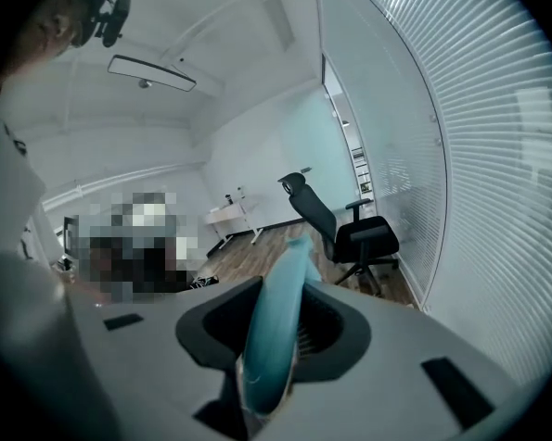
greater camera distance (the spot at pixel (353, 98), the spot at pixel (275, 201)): the spot at pixel (275, 201)
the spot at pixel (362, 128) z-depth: 110.1 cm
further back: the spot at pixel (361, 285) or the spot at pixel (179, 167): the spot at pixel (179, 167)
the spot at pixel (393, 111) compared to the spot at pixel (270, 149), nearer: the spot at pixel (393, 111)
